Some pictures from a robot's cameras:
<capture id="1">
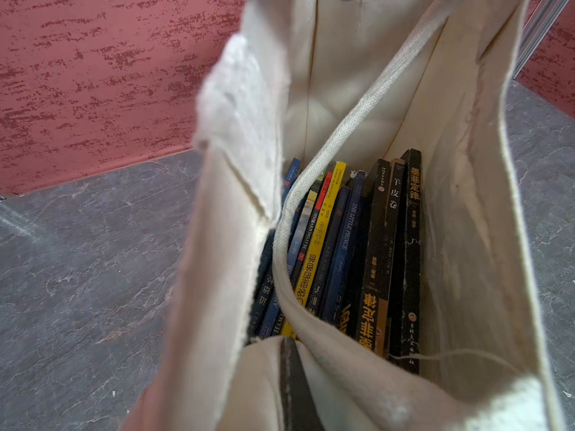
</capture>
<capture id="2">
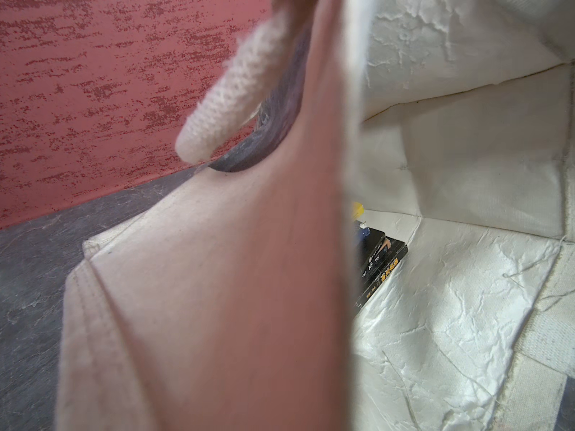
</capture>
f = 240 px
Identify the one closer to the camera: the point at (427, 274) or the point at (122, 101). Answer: Of the point at (427, 274) and the point at (122, 101), the lower depth value goes to the point at (427, 274).
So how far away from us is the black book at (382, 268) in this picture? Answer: The z-distance from the camera to the black book at (382, 268) is 0.301 m.
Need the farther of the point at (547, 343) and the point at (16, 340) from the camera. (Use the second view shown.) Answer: Comparing the point at (547, 343) with the point at (16, 340), the object at greater depth is the point at (16, 340).
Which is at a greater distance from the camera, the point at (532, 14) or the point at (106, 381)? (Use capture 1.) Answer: In terms of distance to the camera, between the point at (532, 14) and the point at (106, 381) the larger belongs to the point at (532, 14).
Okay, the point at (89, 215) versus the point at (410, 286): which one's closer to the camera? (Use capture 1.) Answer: Between the point at (89, 215) and the point at (410, 286), the one that comes first in depth is the point at (410, 286).
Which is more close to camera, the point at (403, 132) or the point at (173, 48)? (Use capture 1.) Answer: Between the point at (403, 132) and the point at (173, 48), the one more in the foreground is the point at (403, 132).
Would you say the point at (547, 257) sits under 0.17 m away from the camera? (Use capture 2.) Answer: no
